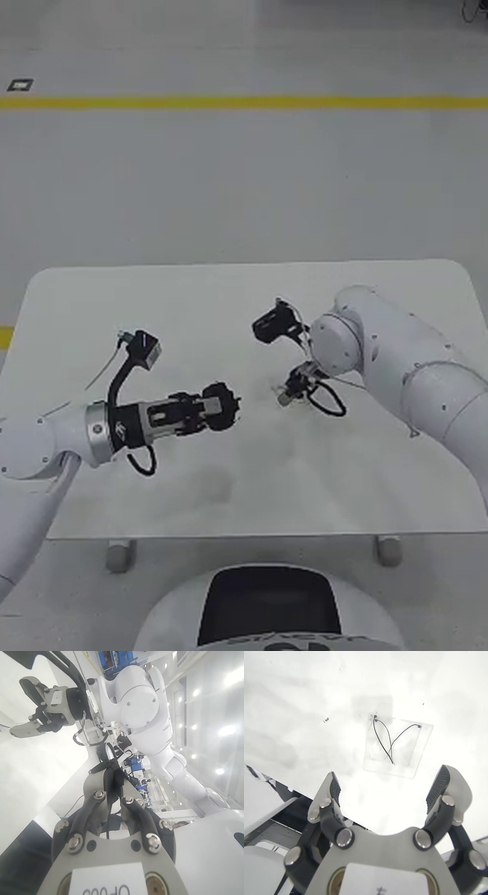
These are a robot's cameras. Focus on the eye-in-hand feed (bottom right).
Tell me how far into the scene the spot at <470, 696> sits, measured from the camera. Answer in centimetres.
11.9 centimetres
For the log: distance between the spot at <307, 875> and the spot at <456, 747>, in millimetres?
242 millimetres
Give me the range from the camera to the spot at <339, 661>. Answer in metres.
0.144 metres
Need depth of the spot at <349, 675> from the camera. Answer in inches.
5.9 inches
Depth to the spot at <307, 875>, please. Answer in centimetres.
6.5 centimetres
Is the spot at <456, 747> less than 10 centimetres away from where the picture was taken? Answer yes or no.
no
